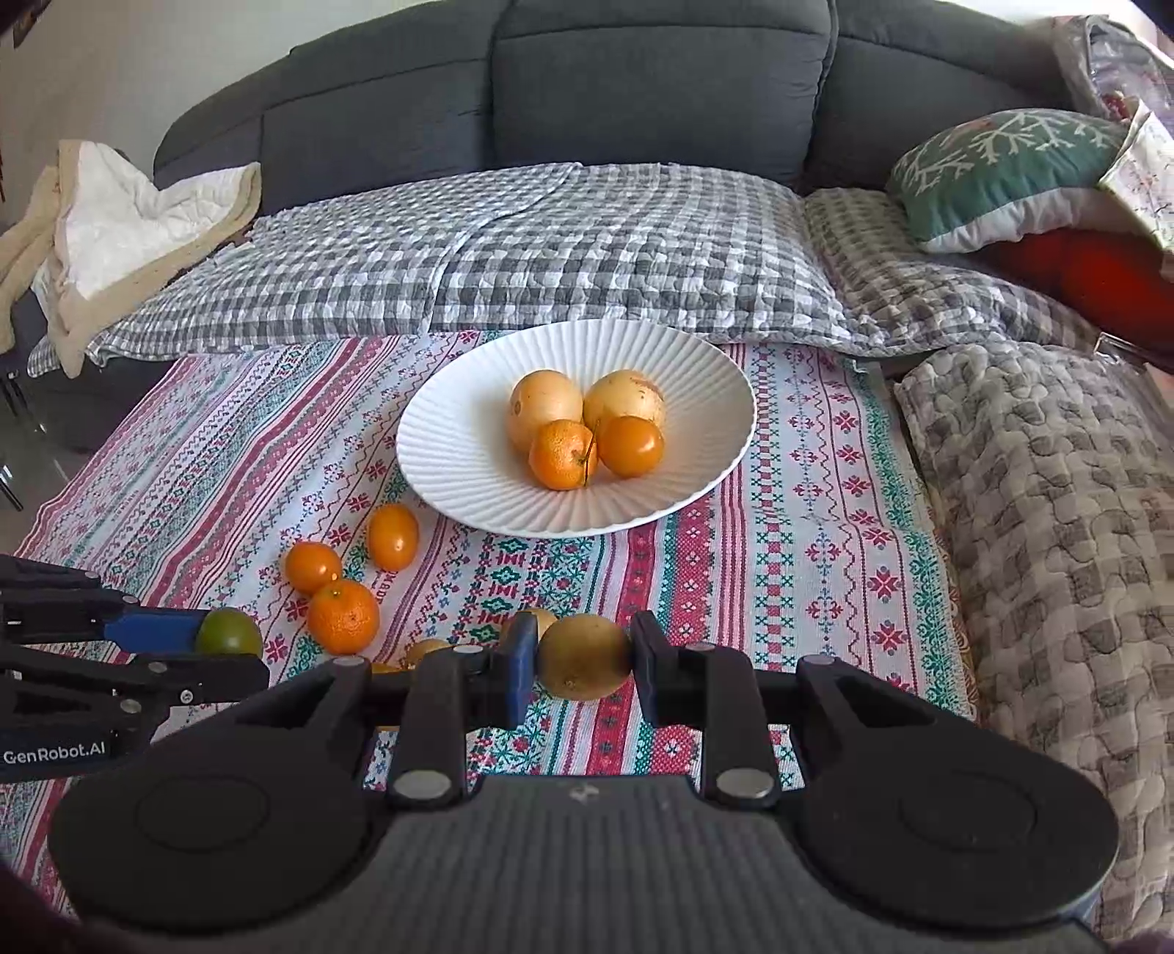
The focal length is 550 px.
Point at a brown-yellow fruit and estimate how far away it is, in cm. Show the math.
Location: (582, 654)
Edges: (584, 613), (584, 701)
Size in pixels = 701 - 613 = 88 px
Physical size ≈ 2.2 cm
Depth = focal length * physical size / size in pixels = 550 * 2.2 / 88 = 13.8 cm
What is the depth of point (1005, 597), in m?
0.211
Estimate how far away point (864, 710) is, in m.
0.075
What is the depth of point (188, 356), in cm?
56.0
